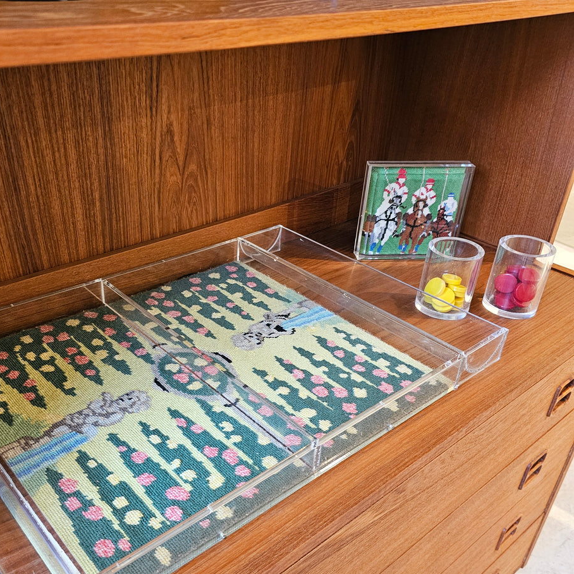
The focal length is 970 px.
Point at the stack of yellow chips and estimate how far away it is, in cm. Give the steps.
Position in the image: (445, 292)
Opposite edges: (425, 299), (464, 286)
Span in the image = √((464 − 425)² + (299 − 286)²) = 41 px
Physical span ≈ 5.0 cm
Depth = focal length × physical span / span in the image = 970 × 5.0 / 41 = 118.3 cm
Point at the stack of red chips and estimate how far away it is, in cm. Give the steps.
Position in the image: (515, 287)
Opposite edges: (495, 305), (536, 269)
Span in the image = √((536 − 495)² + (305 − 269)²) = 55 px
Physical span ≈ 6.4 cm
Depth = focal length × physical span / span in the image = 970 × 6.4 / 55 = 112.9 cm
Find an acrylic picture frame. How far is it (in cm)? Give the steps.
Position in the image: (411, 206)
Opposite edges: (353, 247), (472, 164)
Span in the image = √((472 − 353)² + (247 − 164)²) = 145 px
Physical span ≈ 18.6 cm
Depth = focal length × physical span / span in the image = 970 × 18.6 / 145 = 124.4 cm
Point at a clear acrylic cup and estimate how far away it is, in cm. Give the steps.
Position in the image: (518, 275)
Opposite edges: (502, 316), (533, 237)
Span in the image = √((533 − 502)² + (316 − 237)²) = 85 px
Physical span ≈ 10.2 cm
Depth = focal length × physical span / span in the image = 970 × 10.2 / 85 = 116.4 cm
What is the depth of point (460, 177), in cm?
124.6
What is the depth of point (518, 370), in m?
1.084
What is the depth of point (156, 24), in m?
0.780
